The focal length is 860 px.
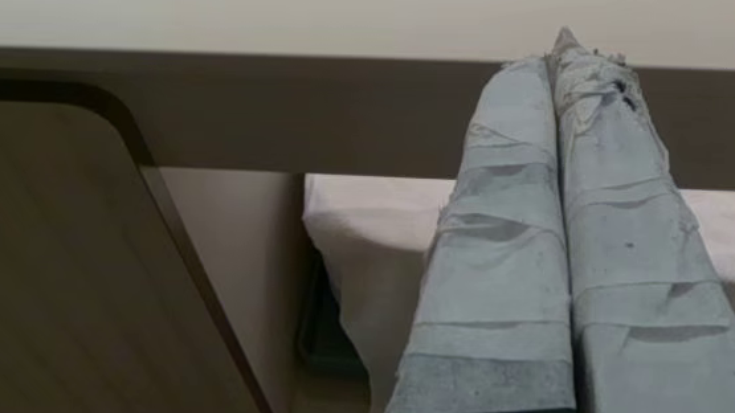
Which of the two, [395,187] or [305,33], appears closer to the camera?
[305,33]

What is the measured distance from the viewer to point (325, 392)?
2.683 ft

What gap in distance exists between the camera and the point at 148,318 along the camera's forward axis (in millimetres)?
630

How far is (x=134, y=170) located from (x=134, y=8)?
94mm

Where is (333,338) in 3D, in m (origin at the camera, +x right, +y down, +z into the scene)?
(-0.029, 0.122, 0.820)

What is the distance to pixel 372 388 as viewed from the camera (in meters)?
0.808

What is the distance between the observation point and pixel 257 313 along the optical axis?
698mm

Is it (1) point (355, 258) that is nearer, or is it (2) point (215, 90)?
(2) point (215, 90)

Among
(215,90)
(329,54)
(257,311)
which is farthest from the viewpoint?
(257,311)

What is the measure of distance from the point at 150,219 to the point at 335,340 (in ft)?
1.085

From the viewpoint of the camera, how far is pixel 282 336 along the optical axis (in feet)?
2.539

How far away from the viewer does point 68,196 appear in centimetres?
52.1

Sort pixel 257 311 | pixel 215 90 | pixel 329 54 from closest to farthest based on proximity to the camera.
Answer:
1. pixel 329 54
2. pixel 215 90
3. pixel 257 311

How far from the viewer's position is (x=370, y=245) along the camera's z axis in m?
0.692

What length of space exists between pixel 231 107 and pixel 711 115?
0.237 meters

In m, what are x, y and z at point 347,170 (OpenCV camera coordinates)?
(-0.009, -0.020, 0.455)

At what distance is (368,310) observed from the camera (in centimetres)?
73.5

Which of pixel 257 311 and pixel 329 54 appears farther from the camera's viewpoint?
pixel 257 311

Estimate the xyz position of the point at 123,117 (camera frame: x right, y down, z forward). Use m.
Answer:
(-0.126, -0.048, 0.461)

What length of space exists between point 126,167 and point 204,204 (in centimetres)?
9.8

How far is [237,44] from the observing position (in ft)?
1.344

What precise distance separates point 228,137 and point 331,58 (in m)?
0.090

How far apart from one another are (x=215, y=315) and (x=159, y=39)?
0.834 ft
